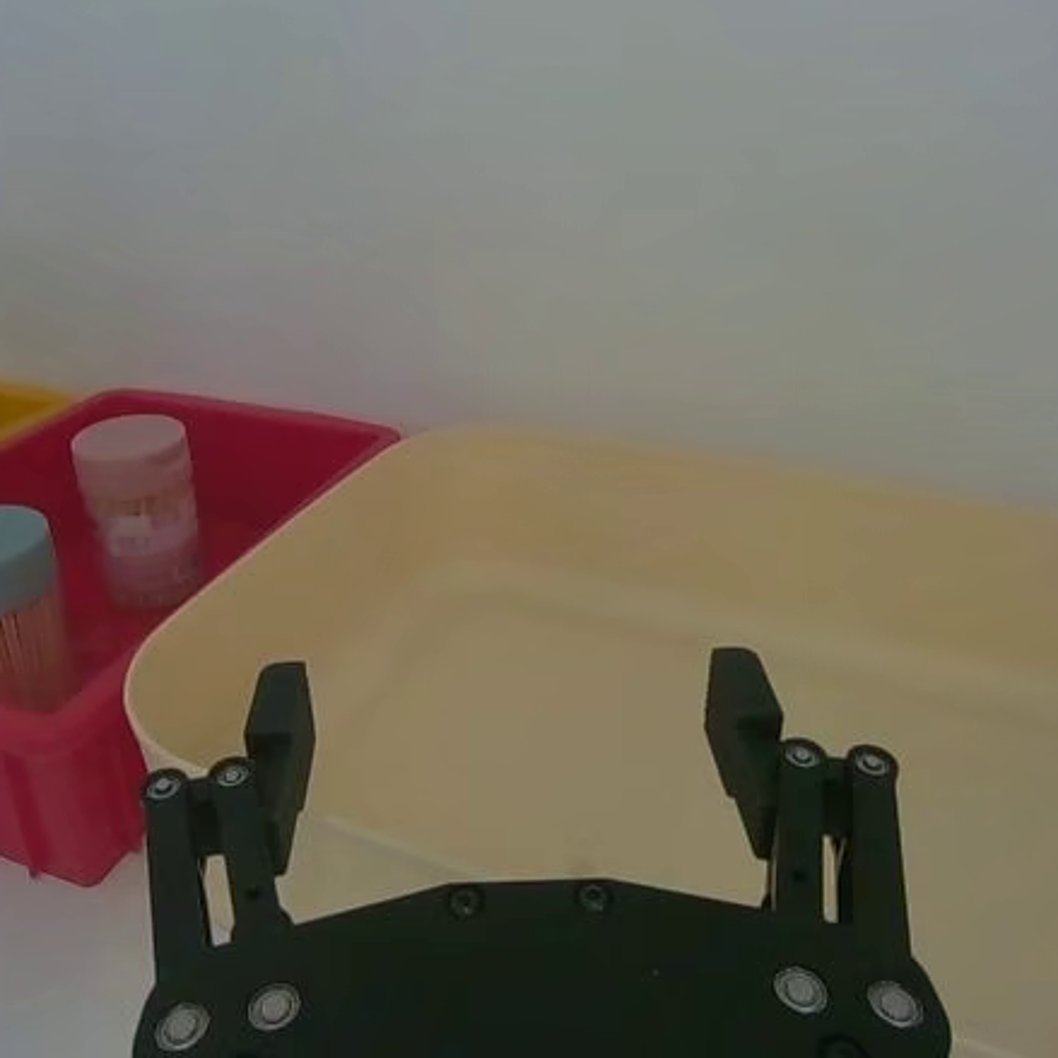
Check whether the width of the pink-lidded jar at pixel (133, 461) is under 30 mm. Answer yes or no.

no

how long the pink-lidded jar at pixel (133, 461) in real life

88 mm

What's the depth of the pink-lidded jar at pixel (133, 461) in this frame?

408 mm

